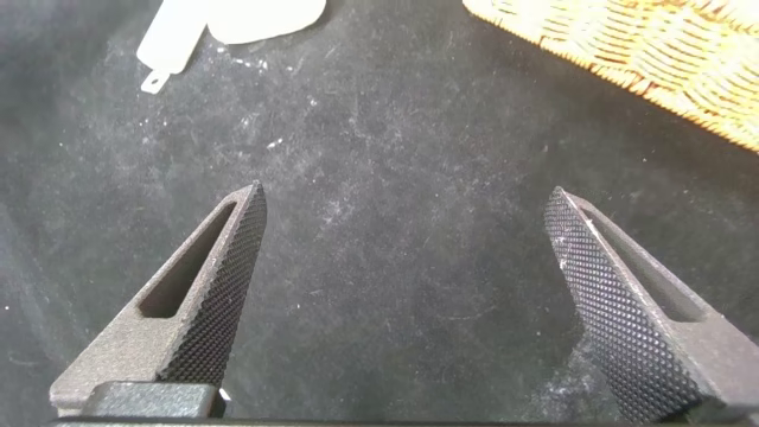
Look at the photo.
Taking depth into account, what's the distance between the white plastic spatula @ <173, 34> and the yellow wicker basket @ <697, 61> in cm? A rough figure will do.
About 33 centimeters.
